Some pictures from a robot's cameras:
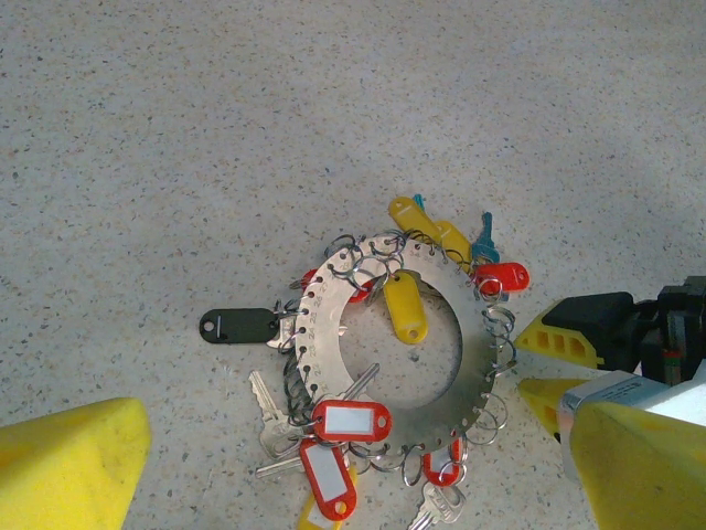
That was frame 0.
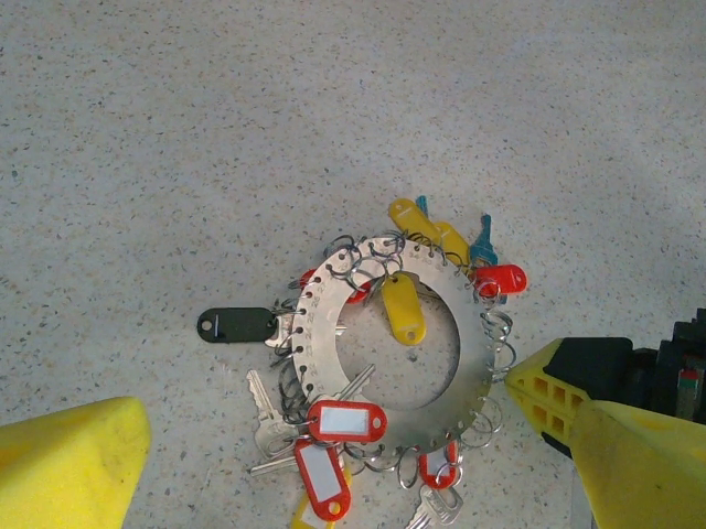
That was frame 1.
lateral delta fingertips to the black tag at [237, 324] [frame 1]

Left by 76 mm.

